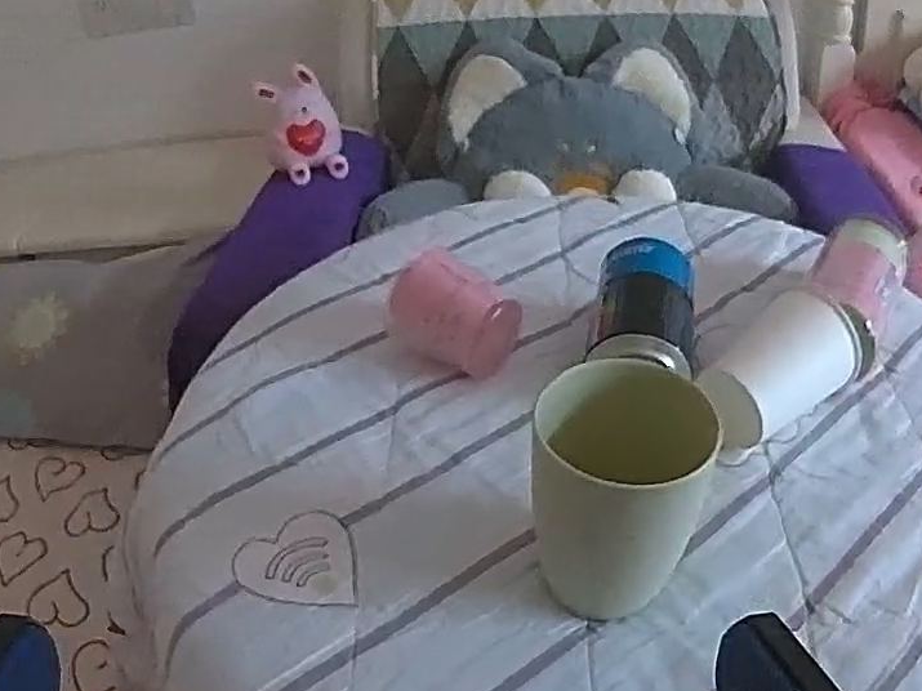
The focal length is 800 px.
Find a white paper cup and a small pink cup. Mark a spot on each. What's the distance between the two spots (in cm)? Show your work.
White paper cup: pixel (787, 356), depth ≈ 40.6 cm
Small pink cup: pixel (451, 313), depth ≈ 48.0 cm
Offset in the image plane ≈ 18.7 cm
Depth offset = 48.0 - 40.6 = 7.4 cm
Total distance = √(offset in the image plane² + depth offset²) = √(18.7² + 7.4²) = 20.1 cm
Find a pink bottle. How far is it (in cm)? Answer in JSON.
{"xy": [858, 266], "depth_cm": 45.0}
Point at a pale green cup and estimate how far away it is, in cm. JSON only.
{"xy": [622, 491], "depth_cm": 28.9}
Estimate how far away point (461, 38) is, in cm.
117.1
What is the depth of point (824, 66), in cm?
117.9
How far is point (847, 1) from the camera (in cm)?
110.4
